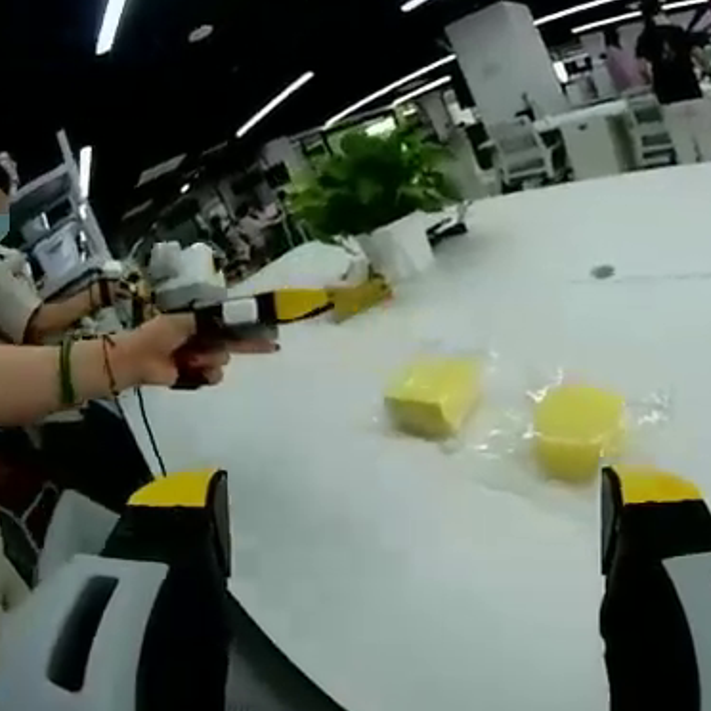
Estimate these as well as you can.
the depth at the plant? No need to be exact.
777 millimeters from the camera.

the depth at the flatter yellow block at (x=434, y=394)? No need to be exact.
399 millimeters from the camera.

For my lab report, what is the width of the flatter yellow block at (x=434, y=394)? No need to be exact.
I'd put it at 95 millimeters.

